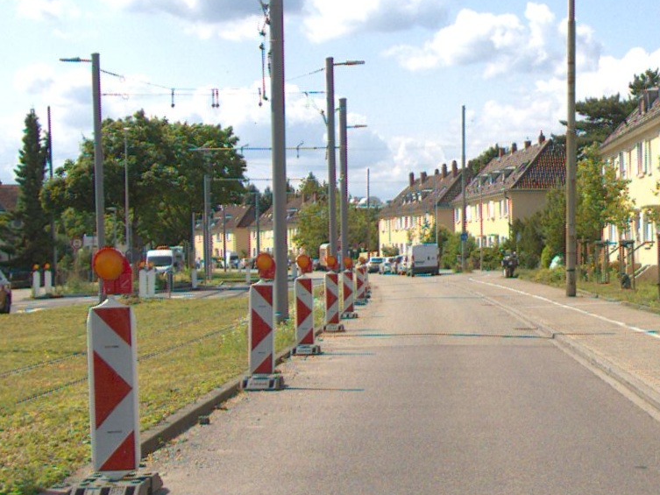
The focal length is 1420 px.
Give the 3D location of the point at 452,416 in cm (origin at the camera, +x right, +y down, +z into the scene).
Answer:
(118, 155, 1359)

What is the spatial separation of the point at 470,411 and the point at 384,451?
9.49 ft

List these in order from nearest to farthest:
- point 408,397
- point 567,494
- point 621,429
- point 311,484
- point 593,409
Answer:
point 567,494 < point 311,484 < point 621,429 < point 593,409 < point 408,397

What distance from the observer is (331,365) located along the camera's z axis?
1992 cm

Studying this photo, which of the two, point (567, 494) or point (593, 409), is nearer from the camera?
point (567, 494)

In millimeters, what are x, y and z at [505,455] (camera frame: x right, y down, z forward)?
(1356, 1533, 10878)

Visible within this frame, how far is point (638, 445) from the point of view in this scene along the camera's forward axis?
1137 centimetres

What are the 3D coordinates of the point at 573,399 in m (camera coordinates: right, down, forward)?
(2.58, 1.55, 14.85)

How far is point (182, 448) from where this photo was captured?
37.8ft

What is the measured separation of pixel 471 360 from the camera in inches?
802

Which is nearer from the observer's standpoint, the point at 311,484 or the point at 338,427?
the point at 311,484

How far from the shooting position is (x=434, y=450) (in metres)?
11.2

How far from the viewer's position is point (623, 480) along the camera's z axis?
9697mm

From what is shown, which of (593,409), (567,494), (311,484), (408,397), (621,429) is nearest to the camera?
(567,494)

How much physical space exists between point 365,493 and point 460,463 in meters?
1.54

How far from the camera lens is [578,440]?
11.7m

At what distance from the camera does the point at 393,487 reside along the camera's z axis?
9.50m

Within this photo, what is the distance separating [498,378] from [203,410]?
4.83 meters

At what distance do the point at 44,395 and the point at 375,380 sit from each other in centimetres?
398

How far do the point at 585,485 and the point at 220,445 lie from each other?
11.3ft

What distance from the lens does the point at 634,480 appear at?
9664mm

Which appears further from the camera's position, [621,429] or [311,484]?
[621,429]

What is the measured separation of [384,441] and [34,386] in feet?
29.0
